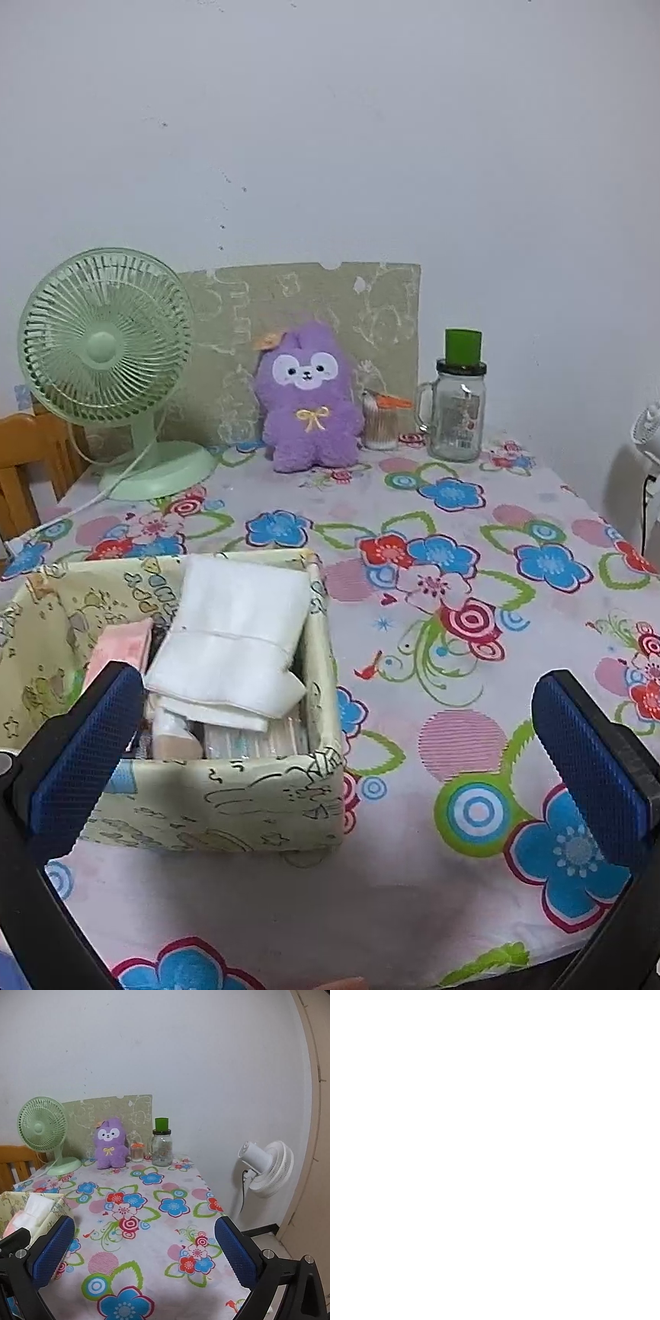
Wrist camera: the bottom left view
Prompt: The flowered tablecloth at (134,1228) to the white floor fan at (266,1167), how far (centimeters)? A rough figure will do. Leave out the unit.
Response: 66

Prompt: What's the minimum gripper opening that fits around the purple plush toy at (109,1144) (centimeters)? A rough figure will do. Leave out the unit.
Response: 13

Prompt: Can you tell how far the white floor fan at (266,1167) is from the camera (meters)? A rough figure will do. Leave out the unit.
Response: 0.63

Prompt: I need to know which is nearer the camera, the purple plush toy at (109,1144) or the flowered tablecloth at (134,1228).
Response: flowered tablecloth

